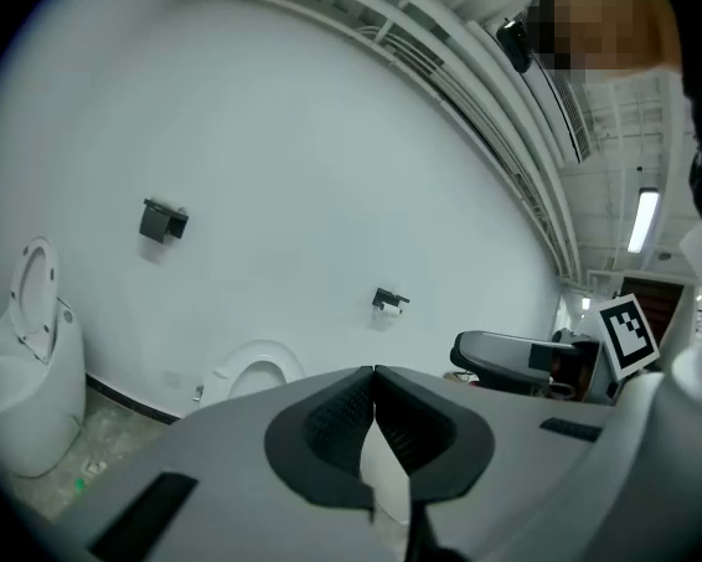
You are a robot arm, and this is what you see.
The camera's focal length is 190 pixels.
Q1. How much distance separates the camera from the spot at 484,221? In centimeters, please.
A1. 123.6 cm

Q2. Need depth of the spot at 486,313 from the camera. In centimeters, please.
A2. 138.7 cm

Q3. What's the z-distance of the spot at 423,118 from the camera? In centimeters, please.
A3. 92.6 cm

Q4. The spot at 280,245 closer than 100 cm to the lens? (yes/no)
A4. Yes

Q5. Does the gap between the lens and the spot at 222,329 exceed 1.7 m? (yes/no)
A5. No

